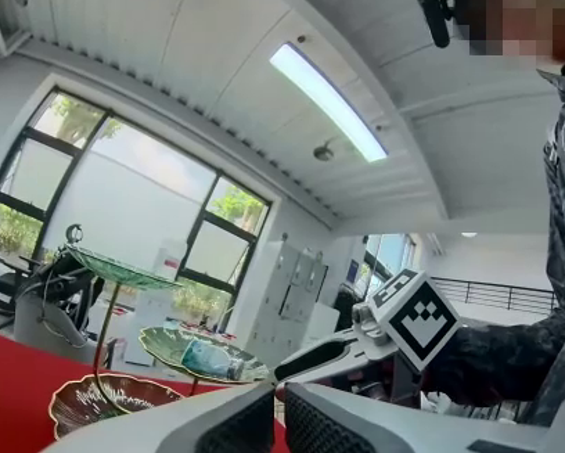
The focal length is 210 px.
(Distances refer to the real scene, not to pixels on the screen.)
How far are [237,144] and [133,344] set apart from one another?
2.658m

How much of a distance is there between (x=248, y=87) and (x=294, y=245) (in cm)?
218.2

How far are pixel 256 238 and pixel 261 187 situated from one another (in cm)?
77.4

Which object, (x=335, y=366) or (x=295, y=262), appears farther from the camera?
(x=295, y=262)

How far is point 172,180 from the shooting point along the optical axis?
2665 mm

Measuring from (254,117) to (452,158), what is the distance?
2136 millimetres

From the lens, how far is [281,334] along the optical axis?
247.8 centimetres

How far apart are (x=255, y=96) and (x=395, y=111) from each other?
134.8 centimetres

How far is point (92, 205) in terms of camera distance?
203.6cm

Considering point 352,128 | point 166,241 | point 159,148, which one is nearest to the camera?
point 352,128

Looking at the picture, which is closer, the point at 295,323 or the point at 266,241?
the point at 295,323

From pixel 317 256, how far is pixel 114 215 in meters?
2.775

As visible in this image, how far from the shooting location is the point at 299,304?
2.701m

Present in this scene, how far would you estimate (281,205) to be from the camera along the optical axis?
3.242 meters

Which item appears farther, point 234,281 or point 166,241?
point 234,281

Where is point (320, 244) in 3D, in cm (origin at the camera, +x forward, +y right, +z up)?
(361.4, 66.1, -30.1)

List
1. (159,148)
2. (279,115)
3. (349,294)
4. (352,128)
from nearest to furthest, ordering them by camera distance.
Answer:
(352,128)
(279,115)
(159,148)
(349,294)

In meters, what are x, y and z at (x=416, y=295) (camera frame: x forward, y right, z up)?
(0.159, 0.118, -0.056)

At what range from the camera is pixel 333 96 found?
1450mm

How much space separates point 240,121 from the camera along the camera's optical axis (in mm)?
2503

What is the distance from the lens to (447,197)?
227.0 centimetres

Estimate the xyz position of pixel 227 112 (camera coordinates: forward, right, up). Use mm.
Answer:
(2417, -629, 1369)

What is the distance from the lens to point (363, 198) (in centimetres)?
307.8
